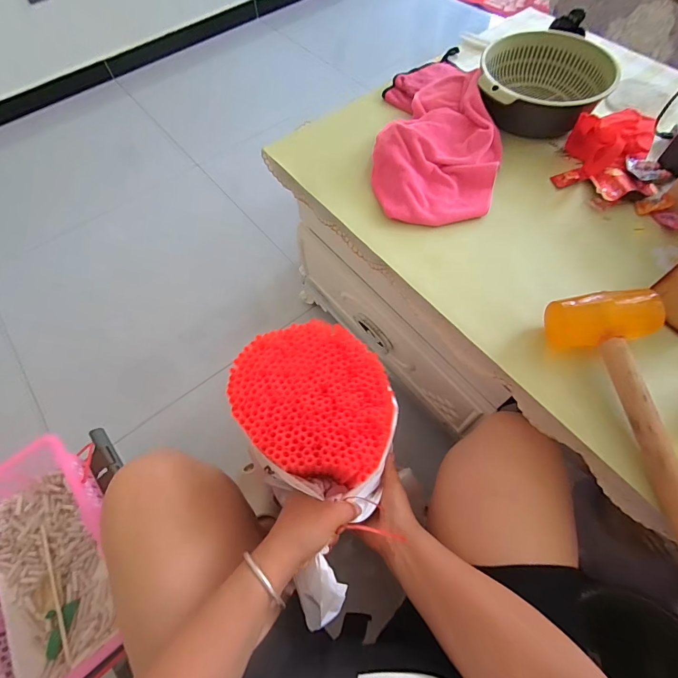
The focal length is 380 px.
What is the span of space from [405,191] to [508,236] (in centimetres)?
17.3

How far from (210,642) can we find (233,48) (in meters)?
2.564

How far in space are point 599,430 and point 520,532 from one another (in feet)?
0.496

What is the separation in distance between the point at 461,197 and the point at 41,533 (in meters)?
0.859

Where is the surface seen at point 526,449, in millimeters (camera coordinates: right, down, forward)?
(239, 141, 486)

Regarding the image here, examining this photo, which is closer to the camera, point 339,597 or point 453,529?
point 339,597

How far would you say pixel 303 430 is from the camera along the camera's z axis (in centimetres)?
41.0

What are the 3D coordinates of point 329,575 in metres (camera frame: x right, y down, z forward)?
(-0.010, 0.258, 0.415)

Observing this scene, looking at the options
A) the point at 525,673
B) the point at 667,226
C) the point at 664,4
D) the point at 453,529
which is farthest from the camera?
the point at 664,4

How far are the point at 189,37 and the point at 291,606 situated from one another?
8.330 feet

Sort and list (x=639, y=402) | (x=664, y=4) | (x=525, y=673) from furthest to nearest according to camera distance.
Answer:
(x=664, y=4) → (x=639, y=402) → (x=525, y=673)

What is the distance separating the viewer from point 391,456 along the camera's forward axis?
547mm

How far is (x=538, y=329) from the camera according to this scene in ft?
1.662

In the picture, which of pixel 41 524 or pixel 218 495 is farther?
pixel 41 524

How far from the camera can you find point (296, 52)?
2163mm

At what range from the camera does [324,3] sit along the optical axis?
6.886 ft

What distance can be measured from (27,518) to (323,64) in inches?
98.65

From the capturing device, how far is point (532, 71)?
72.8cm

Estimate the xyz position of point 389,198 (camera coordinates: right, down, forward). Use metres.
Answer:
(0.081, -0.226, 0.614)

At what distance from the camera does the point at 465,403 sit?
68.4 centimetres

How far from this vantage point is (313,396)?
430 millimetres

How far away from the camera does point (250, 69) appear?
213.0 cm

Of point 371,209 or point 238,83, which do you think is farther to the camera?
point 238,83
